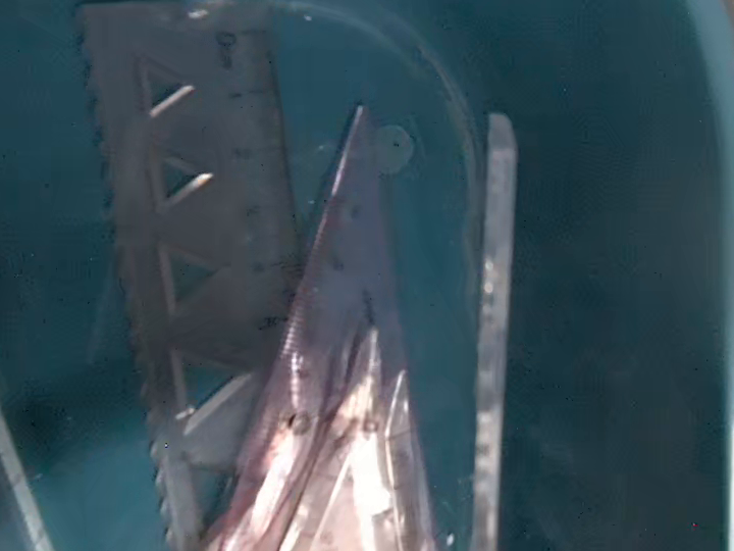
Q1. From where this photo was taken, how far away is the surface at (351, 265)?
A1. 5.4 inches

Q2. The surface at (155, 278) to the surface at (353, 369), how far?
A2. 1.6 inches

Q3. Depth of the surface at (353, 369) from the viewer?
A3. 5.5 inches

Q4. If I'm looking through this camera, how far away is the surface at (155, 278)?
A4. 5.1 inches

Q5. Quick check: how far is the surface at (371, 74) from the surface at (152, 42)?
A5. 1.5 inches

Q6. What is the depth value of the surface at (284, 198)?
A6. 5.2 inches

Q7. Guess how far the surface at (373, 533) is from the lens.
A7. 5.6 inches

